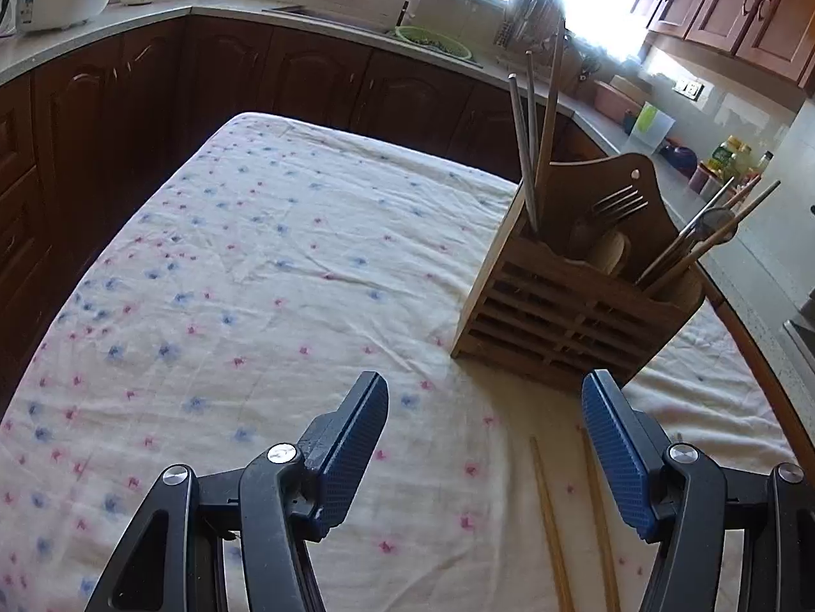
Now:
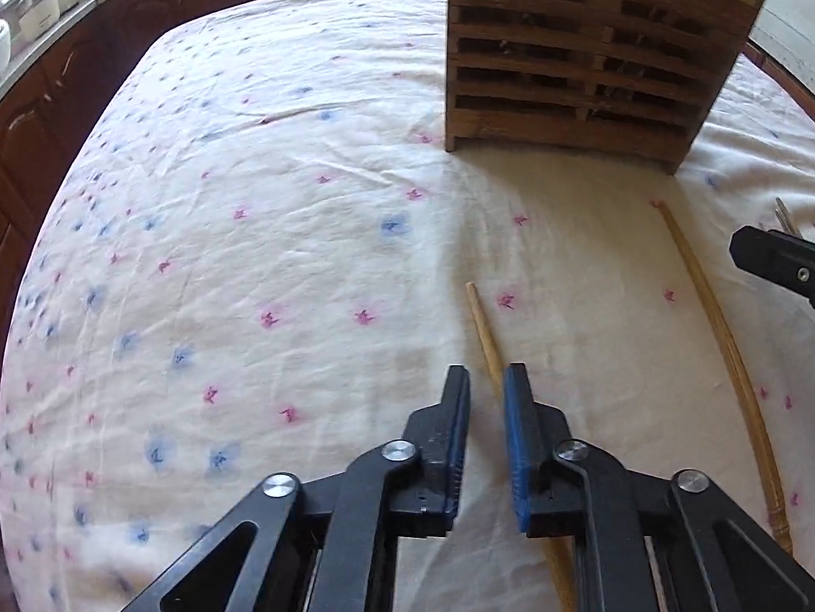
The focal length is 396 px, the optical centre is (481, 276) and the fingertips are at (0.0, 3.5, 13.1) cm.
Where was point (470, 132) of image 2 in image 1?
[470, 350]
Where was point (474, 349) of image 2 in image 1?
[444, 494]
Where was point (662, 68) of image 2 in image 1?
[611, 344]
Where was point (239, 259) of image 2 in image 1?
[300, 385]
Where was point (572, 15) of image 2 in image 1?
[562, 303]
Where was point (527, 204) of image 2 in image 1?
[495, 411]
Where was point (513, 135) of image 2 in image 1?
[498, 361]
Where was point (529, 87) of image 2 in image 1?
[519, 336]
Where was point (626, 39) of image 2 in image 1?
[591, 324]
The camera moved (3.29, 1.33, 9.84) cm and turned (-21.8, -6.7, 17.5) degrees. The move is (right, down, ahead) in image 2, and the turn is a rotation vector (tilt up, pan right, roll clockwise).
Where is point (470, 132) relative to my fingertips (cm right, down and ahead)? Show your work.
Match in image 1: (470, 350)
Lens distortion: too large to triangulate
Depth ≈ 19.5 cm
Right of the camera ≈ -0.5 cm
Down from the camera ≈ -7.4 cm
Offset = (right, down, depth) - fingertips = (-0.5, -7.4, 19.5) - (0.0, 3.5, 13.1) = (-0.5, -10.9, 6.4) cm
Would the fingertips close on that exact spot? no
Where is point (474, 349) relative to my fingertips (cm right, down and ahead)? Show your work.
Match in image 1: (444, 494)
Lens distortion: too large to triangulate
Depth ≈ 14.3 cm
Right of the camera = (x - centre x) · depth / focal length = (474 - 481) · 14.3 / 396 = -0.3 cm
Down from the camera = (y - centre y) · depth / focal length = (349 - 276) · 14.3 / 396 = 2.6 cm
Offset = (right, down, depth) - fingertips = (-0.3, 2.6, 14.3) - (0.0, 3.5, 13.1) = (-0.3, -0.9, 1.2) cm
Would the fingertips close on that exact spot? maybe
